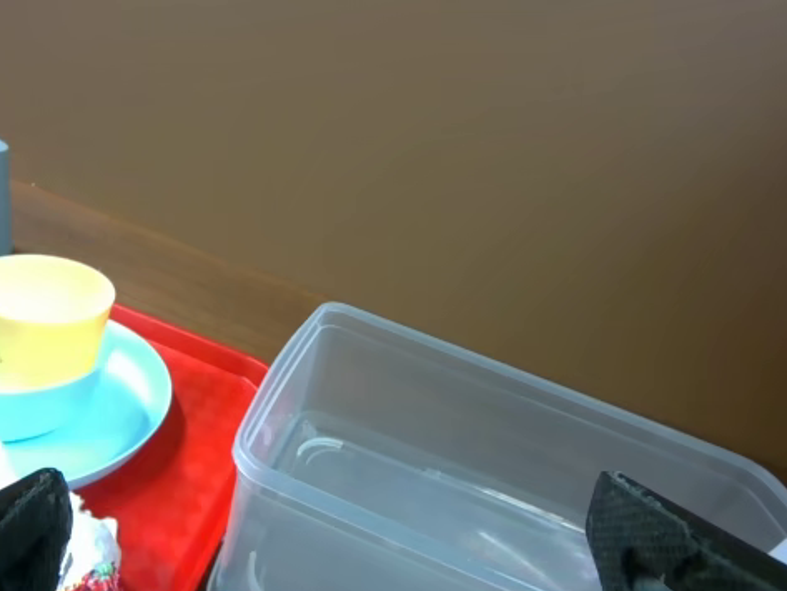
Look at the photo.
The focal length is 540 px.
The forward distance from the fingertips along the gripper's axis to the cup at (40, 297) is 20.5 centimetres.
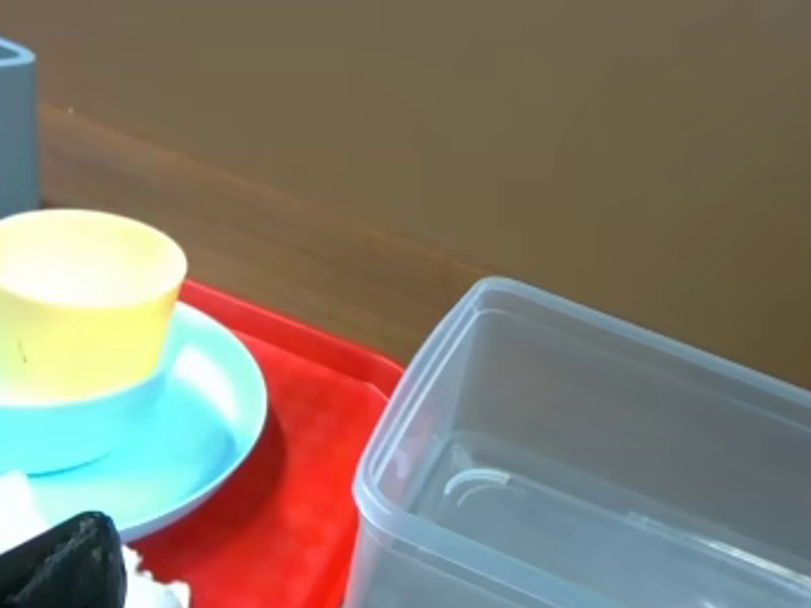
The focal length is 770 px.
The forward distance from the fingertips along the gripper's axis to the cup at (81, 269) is 20.2 centimetres.
